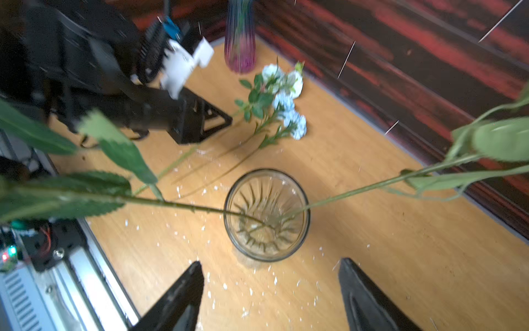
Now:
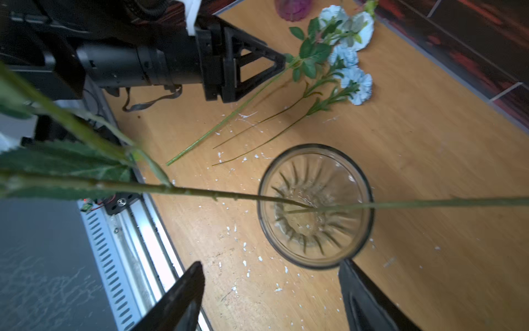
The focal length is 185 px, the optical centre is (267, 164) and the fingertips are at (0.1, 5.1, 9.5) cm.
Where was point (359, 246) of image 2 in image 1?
[302, 238]
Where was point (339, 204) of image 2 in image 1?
[287, 212]
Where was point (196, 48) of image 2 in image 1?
[177, 105]
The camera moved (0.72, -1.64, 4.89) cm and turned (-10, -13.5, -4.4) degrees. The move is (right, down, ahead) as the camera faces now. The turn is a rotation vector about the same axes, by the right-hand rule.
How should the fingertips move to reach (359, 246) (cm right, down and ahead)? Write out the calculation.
Same point in image 1: (302, 238)
Lens distortion: small
Corrected for the turn = (302, 238) rotated by (10, 13.5, 4.4) degrees = (342, 210)
Parallax in y = 210 − 246 = -36 px
Pixels from centre = 210 − 164 = 46 px
Depth = (focal length × move down − pixels from centre × move ahead) ÷ parallax = (185 × (-1.64) − 46 × 4.89) ÷ (-36) = (-303.4 − 224.94) ÷ (-36) = -528.34 ÷ (-36) = 14.7 cm
Right of the camera ≈ 7.3 cm
Down from the camera ≈ 6.1 cm
Offset = (right, down, depth) − fingertips = (7.3, 6.1, 14.7) − (0.1, 5.1, 9.5) = (7.2, 1.0, 5.2) cm
Is that point where the fingertips would close? no
